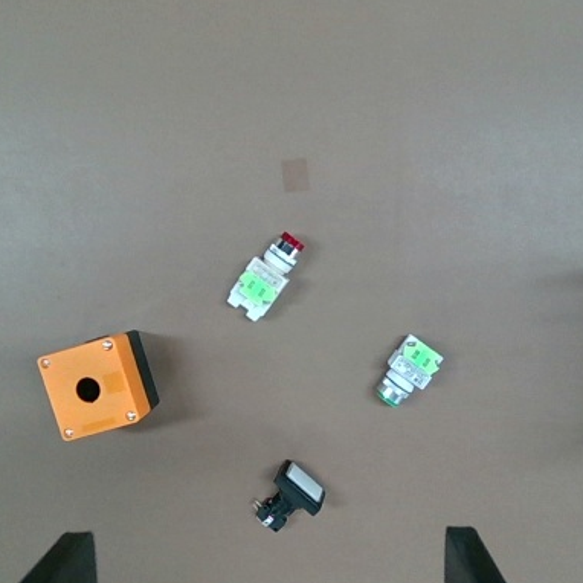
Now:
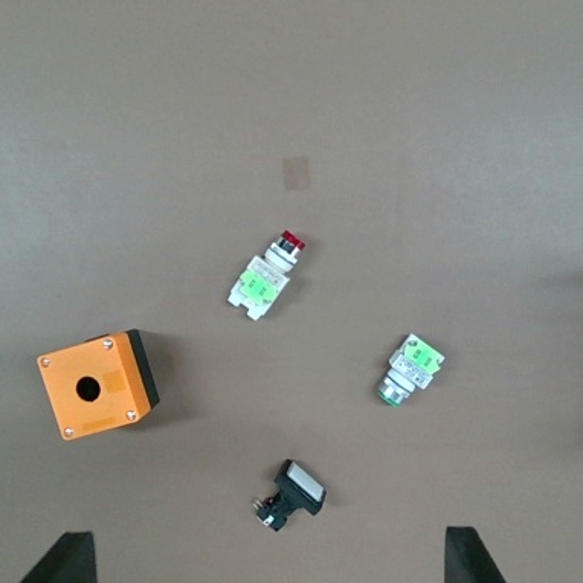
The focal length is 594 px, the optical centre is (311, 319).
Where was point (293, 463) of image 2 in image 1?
[293, 463]
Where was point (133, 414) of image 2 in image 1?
[133, 415]
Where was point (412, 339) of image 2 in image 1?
[411, 340]
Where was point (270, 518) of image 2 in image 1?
[270, 518]
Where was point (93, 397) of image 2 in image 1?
[93, 398]
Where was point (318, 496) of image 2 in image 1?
[317, 497]
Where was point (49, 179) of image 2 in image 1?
[49, 181]
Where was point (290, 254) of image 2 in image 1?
[289, 255]
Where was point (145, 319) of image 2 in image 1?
[145, 320]
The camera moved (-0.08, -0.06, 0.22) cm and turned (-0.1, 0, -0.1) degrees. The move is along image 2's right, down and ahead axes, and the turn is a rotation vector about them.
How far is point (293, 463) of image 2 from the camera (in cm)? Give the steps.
Match in image 1: (293, 463)
Lens distortion: small
Corrected for the turn = (293, 463) rotated by (0.1, 0, 0.1) degrees = (293, 462)
Parallax in y = 462 - 463 = -1 px, too small to triangulate
Depth by eye ≈ 56.7 cm
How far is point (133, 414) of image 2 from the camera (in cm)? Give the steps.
Match in image 1: (133, 415)
Lens distortion: small
Corrected for the turn = (133, 415) rotated by (0.1, 0, 0.1) degrees = (133, 414)
Parallax in x = 133 - 133 = 0 px, too small to triangulate
Depth by eye ≈ 49.5 cm
